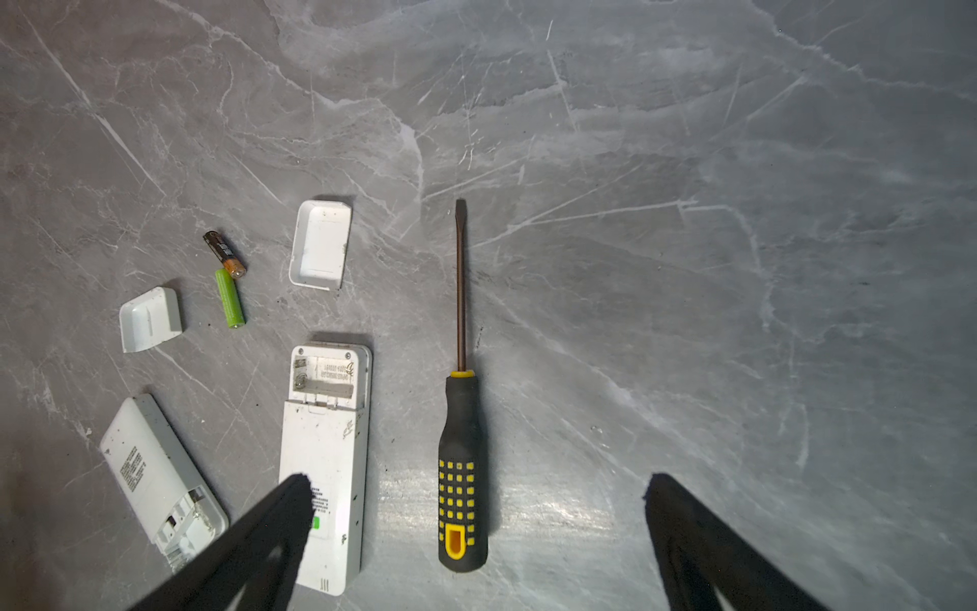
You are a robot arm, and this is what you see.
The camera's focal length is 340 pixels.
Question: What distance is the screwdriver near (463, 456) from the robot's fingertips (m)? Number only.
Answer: 0.088

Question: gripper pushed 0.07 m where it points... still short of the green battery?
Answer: Yes

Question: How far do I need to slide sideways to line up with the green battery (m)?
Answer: left by 0.184

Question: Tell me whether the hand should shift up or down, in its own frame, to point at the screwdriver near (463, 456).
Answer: down

